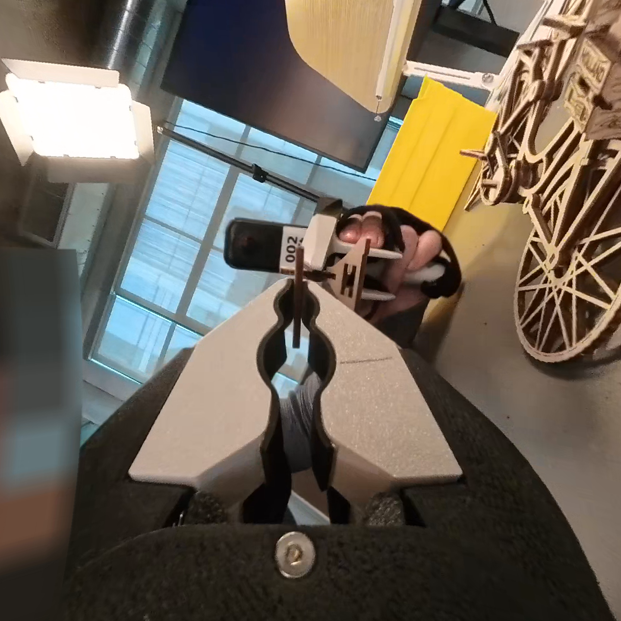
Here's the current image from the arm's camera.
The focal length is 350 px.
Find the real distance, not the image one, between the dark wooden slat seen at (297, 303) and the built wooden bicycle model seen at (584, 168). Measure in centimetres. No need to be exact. 10 centimetres
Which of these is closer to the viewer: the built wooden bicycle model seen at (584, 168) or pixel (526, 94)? the built wooden bicycle model seen at (584, 168)
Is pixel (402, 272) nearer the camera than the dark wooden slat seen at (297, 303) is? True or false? false
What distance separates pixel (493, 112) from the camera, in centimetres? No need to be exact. 47 centimetres
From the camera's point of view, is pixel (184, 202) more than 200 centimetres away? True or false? true
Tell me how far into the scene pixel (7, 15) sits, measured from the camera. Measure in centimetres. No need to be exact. 193 centimetres
